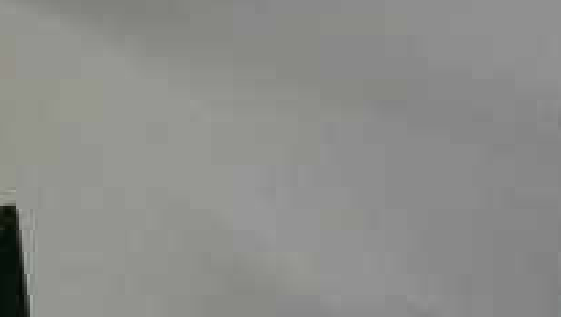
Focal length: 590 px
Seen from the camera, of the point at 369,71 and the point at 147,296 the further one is the point at 369,71.
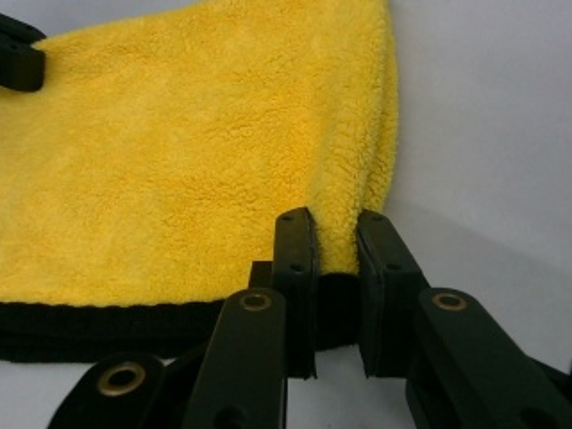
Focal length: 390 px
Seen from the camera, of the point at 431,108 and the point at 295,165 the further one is the point at 431,108.
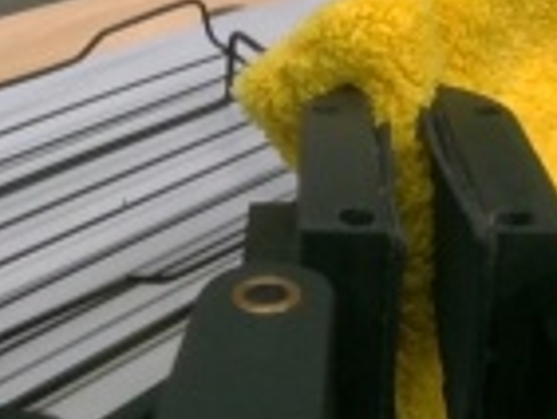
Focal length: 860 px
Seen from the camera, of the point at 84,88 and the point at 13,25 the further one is the point at 13,25.
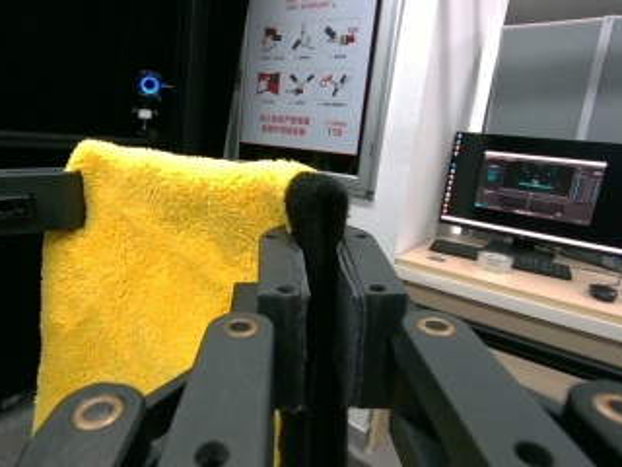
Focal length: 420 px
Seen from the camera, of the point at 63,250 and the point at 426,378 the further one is the point at 63,250.
